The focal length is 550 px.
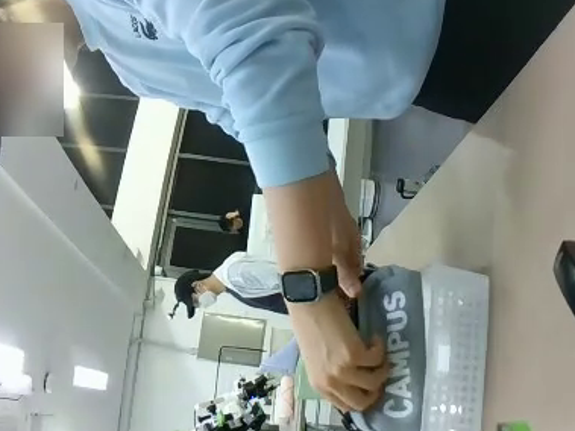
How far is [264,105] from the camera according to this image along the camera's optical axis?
0.555 metres

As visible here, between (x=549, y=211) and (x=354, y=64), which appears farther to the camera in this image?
(x=354, y=64)

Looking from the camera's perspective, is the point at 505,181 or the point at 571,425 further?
the point at 505,181

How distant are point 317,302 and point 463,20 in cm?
43.5

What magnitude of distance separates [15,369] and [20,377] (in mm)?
93

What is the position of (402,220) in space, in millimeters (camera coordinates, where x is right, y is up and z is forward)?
(222, -9, 1046)

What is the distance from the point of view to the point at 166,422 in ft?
16.864

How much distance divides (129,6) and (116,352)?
474.2 centimetres

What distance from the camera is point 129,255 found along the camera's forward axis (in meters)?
5.260

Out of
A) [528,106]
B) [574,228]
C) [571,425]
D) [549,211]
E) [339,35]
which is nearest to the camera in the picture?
[571,425]

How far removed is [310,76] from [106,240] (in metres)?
4.315

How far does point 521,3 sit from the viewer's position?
66.0 centimetres

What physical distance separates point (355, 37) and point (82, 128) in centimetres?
616.9

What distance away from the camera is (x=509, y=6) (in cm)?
66.8

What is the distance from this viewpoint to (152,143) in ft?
20.013

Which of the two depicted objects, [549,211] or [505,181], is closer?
[549,211]

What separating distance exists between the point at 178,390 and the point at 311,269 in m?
5.101

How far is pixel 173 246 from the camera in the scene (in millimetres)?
5920

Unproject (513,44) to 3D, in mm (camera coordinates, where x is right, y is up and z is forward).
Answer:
(307, 243, 695)

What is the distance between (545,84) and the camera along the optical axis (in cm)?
51.7

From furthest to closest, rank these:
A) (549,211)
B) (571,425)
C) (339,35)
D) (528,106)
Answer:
(339,35) → (528,106) → (549,211) → (571,425)

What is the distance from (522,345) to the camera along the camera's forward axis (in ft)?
1.638

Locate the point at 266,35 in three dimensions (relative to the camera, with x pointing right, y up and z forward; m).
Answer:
(-0.023, 0.185, 0.546)
